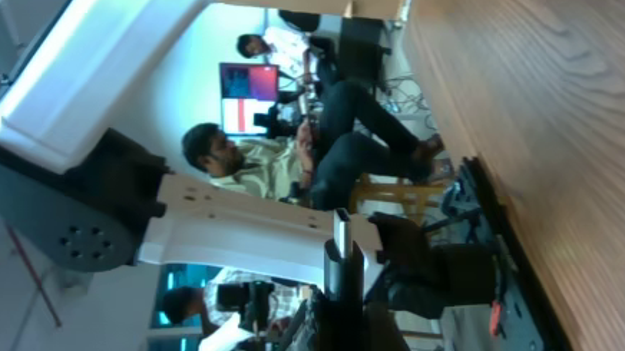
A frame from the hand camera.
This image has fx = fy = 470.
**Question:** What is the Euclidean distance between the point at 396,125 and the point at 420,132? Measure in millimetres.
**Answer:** 554 millimetres.

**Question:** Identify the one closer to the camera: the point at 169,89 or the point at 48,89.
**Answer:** The point at 48,89.

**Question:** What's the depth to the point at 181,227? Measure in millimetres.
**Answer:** 371 millimetres.

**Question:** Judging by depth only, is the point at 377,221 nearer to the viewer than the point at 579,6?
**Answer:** Nope.

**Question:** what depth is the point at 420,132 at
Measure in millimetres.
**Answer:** 2678 millimetres.

